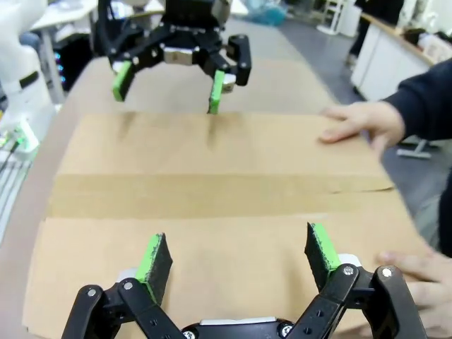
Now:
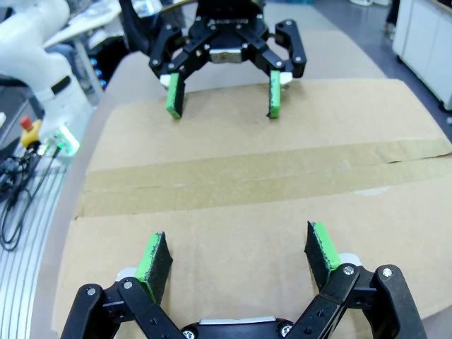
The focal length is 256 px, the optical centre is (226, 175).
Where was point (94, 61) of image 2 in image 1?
[58, 55]
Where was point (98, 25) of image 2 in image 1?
[68, 20]
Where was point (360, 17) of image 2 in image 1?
[324, 45]
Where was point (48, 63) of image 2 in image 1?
[20, 55]
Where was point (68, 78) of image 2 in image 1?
[36, 73]
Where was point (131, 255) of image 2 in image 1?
[99, 257]
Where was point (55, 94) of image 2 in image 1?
[22, 88]
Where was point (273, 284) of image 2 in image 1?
[223, 288]
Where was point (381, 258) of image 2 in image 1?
hidden
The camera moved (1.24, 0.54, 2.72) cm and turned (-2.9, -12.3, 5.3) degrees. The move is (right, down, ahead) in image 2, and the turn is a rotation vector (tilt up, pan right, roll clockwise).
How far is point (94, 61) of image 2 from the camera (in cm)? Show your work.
Match in image 1: (58, 55)
Lens distortion: too large to triangulate
Depth by eye ≈ 165.1 cm
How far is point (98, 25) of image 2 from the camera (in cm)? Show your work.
Match in image 1: (68, 20)
Lens distortion: too large to triangulate
Depth by eye ≈ 112.4 cm
